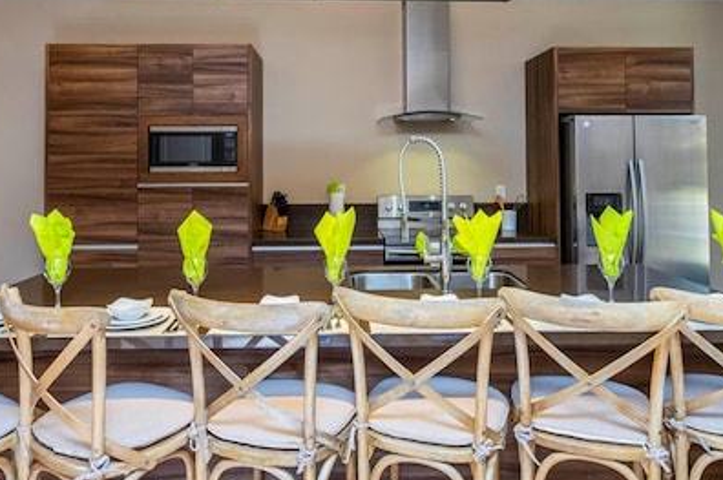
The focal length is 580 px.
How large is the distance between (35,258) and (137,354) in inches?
119

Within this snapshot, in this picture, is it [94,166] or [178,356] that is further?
[94,166]

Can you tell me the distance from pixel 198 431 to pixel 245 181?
2.47 metres

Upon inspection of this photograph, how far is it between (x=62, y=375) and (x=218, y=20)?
10.7 feet

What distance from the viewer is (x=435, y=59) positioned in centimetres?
432

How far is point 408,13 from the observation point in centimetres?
429

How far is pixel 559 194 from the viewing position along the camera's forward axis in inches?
164

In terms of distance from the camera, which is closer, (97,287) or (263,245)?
(97,287)

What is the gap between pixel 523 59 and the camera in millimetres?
4613

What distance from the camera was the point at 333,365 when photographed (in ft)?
6.54

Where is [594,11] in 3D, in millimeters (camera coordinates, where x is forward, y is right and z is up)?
(4609, 1835, 1814)

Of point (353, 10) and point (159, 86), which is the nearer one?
point (159, 86)

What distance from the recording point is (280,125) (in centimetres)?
448

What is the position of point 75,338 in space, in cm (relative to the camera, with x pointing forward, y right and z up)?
(140, -70, -24)

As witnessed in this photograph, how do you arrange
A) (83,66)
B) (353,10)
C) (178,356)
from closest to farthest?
(178,356) < (83,66) < (353,10)

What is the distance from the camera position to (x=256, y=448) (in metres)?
1.56

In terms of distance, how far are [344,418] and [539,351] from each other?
0.73 meters

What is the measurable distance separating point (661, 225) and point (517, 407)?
114 inches

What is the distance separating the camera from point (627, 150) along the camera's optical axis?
4.01m

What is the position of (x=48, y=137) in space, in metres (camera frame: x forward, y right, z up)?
(3.72, -2.09, 0.68)

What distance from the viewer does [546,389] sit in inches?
72.4

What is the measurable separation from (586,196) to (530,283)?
189cm

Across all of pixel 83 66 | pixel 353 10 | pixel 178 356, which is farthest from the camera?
pixel 353 10
